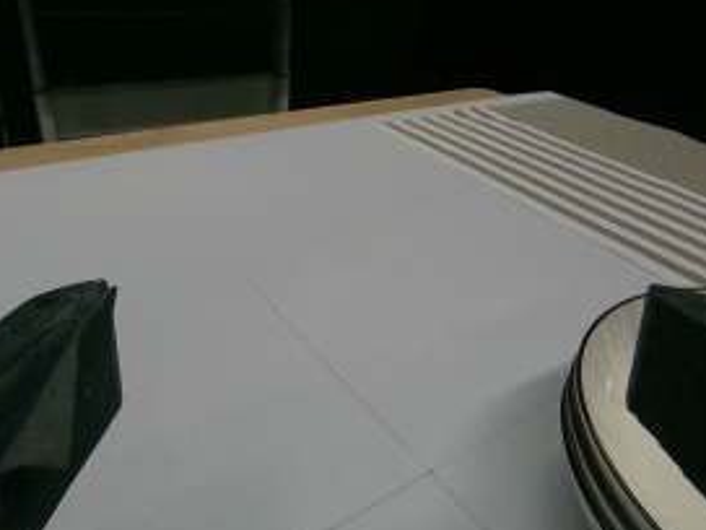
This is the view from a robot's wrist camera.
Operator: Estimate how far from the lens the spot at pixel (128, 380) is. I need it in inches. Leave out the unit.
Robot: 9.1
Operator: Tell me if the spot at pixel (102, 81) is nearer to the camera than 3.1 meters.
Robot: Yes.
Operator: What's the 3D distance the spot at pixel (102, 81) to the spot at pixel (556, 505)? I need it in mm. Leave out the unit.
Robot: 1677
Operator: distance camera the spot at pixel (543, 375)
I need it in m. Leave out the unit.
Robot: 0.265
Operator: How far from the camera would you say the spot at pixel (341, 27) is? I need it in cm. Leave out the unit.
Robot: 165.4
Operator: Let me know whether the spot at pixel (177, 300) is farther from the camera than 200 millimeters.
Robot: Yes.
